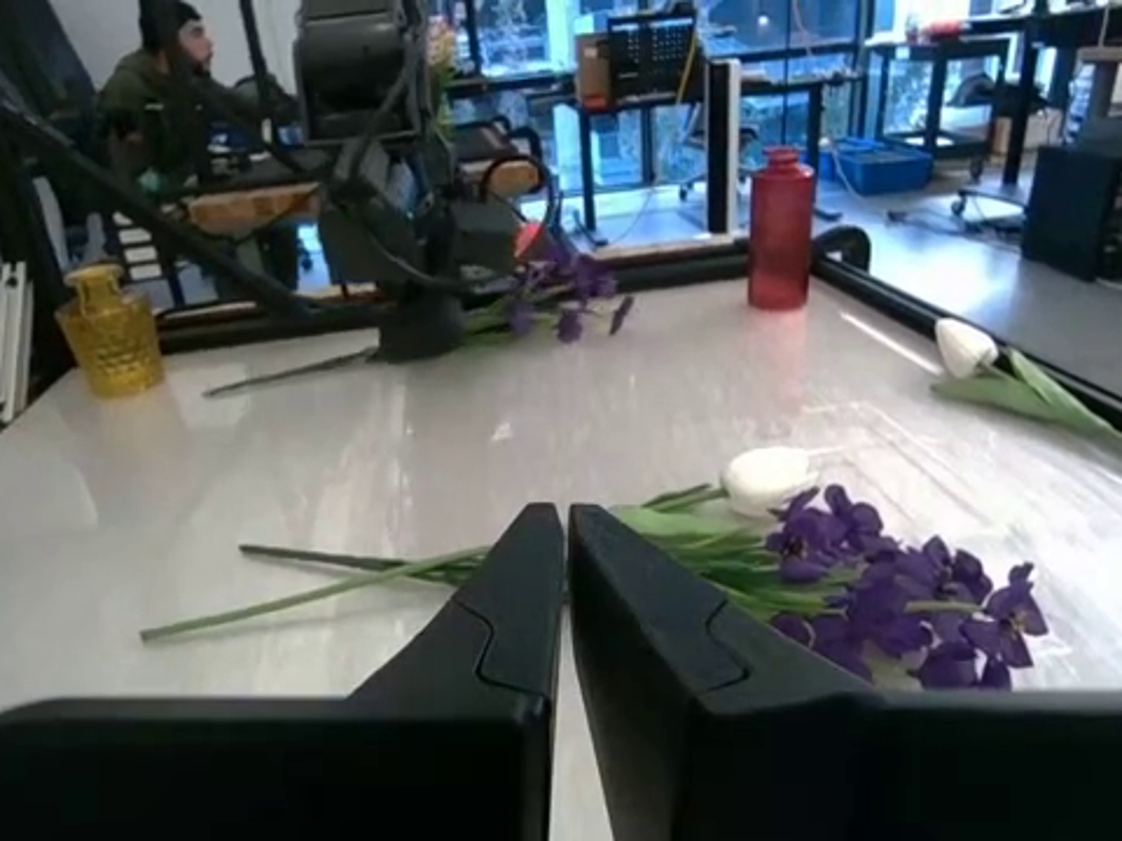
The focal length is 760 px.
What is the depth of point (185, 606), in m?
0.368
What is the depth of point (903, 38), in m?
4.311
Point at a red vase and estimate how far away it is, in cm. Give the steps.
Position in the image: (781, 206)
Edge pixels: (779, 310), (784, 148)
Size in pixels = sqrt((784 - 779)**2 + (310 - 148)**2) = 162 px
Real size ~ 13.2 cm
Distance = focal length * real size / size in pixels = 760 * 13.2 / 162 = 61.9 cm
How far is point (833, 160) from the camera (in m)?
4.702
